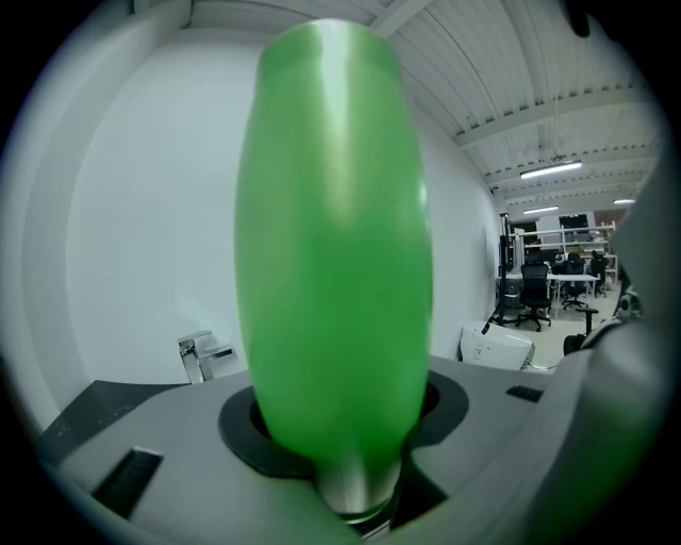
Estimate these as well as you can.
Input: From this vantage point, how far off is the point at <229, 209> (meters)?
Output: Around 0.40 metres
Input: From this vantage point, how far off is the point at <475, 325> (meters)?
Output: Around 1.24 metres
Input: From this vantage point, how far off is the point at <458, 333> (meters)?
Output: Around 1.28 metres
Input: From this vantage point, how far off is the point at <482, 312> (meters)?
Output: Around 1.82 metres
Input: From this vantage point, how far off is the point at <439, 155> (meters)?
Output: Around 1.14 metres
